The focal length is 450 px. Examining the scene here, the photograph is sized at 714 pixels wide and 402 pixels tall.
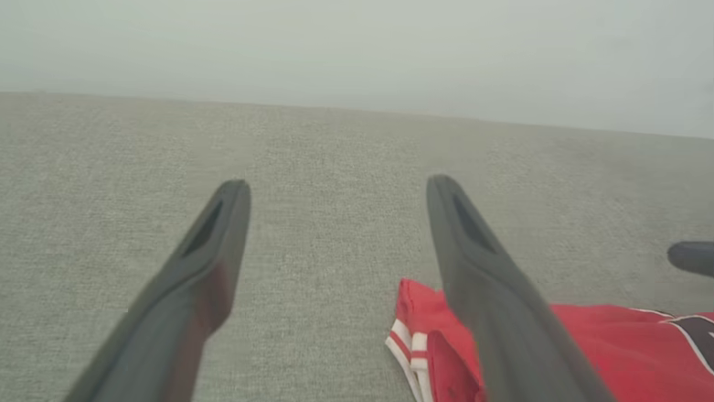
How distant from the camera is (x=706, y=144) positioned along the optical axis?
1.735 feet

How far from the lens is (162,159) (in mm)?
362

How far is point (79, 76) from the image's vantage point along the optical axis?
1.979 ft

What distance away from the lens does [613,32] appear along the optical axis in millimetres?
652

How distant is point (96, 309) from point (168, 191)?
0.345ft

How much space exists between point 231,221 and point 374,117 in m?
0.401

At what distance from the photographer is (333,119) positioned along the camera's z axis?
0.460 meters

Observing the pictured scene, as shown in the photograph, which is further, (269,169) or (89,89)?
(89,89)

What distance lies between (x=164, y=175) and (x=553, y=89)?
0.605 m

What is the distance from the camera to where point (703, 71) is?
2.332 ft

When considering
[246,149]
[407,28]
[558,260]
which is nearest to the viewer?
[558,260]

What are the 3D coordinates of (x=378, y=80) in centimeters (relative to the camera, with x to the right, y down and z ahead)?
(3.1, -18.1, 65.6)

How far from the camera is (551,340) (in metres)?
0.069

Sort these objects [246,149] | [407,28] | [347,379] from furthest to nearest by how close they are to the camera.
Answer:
[407,28]
[246,149]
[347,379]

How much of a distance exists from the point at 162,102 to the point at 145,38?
0.622 ft

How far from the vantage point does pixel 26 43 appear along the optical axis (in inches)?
22.38

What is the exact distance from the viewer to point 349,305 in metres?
0.273

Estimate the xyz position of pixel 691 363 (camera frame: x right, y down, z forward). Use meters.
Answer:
(0.182, 0.089, 0.246)

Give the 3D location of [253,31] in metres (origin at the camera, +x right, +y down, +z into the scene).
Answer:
(-0.141, -0.231, 0.592)

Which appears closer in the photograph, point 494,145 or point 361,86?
point 494,145

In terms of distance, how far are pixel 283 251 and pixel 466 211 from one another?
218 millimetres

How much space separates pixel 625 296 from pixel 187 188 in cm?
31.8

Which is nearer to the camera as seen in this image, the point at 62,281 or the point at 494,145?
the point at 62,281
